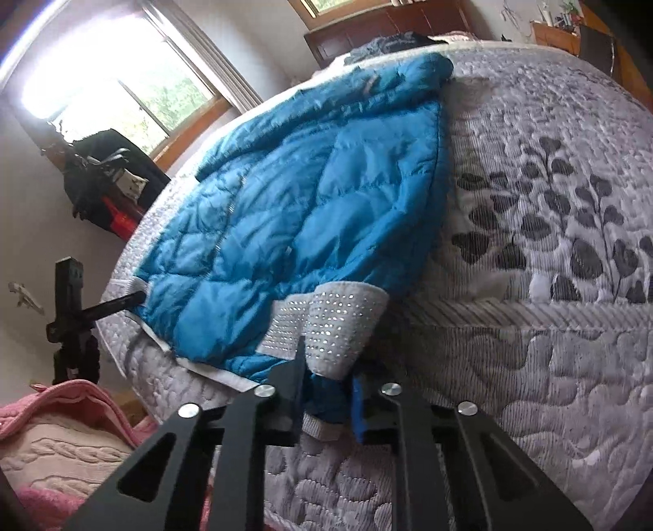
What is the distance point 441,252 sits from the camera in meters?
0.139

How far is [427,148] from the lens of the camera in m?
0.152

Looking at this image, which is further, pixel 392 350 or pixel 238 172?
pixel 238 172

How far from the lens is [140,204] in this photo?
1190mm

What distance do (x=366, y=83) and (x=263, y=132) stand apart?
16.4 cm

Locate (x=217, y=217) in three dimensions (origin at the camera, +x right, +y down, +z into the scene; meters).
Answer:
(-0.120, -0.069, 0.258)

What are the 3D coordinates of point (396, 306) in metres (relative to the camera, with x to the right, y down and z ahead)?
(0.040, 0.015, 0.138)

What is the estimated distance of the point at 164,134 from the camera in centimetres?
152.4

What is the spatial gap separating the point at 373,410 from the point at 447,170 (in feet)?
0.526

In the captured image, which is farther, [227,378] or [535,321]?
[227,378]

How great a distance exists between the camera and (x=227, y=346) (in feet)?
0.519

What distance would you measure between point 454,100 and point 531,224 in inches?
8.10

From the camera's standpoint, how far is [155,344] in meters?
0.251

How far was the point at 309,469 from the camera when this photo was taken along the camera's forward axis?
0.111 metres

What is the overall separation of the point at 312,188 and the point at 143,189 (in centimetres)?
152.5

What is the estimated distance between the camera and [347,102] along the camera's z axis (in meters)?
0.256

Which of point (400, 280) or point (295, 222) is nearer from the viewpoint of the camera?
point (400, 280)

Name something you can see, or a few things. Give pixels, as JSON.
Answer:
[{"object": "pink blanket", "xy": [68, 393]}]
